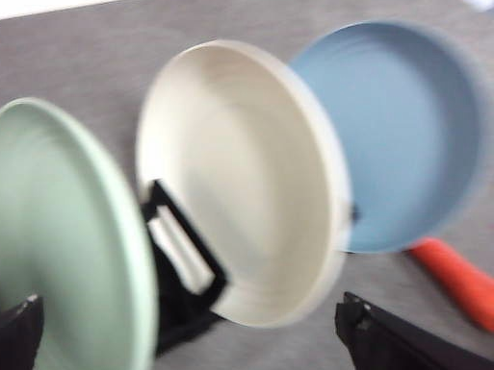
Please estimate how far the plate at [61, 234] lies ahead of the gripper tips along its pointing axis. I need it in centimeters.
13.8 centimeters.
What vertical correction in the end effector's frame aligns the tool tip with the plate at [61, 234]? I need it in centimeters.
Down 3.2 centimeters.
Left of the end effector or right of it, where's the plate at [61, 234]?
Left.
